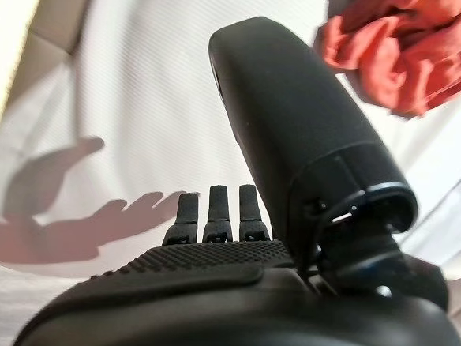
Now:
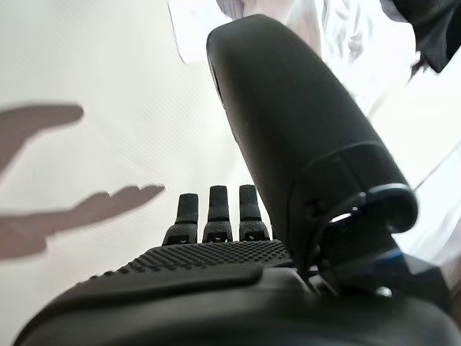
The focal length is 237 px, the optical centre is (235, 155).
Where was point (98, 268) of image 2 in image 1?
hidden
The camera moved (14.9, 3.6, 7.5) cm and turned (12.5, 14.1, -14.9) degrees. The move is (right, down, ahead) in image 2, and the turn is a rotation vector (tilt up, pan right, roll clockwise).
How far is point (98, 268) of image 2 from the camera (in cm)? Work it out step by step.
Same point in image 1: hidden, so can't triangulate
Depth ≈ 29.2 cm
